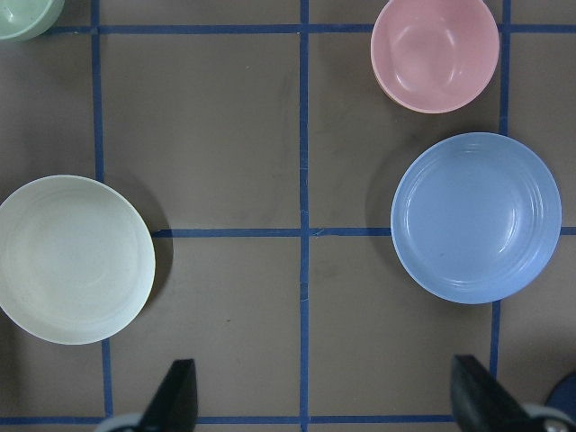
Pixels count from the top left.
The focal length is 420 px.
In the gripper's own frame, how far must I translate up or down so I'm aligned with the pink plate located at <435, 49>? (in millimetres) Shift 214 millimetres up.
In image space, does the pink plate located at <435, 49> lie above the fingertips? Yes.
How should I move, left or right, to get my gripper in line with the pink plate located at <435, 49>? It's right for the pink plate located at <435, 49>.
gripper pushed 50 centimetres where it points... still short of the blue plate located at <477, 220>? no
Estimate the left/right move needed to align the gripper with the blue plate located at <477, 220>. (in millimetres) 214 millimetres to the right.
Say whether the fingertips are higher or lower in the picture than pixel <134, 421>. The fingertips are higher in the picture.
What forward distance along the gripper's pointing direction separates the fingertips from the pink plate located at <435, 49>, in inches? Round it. Around 14 inches forward.
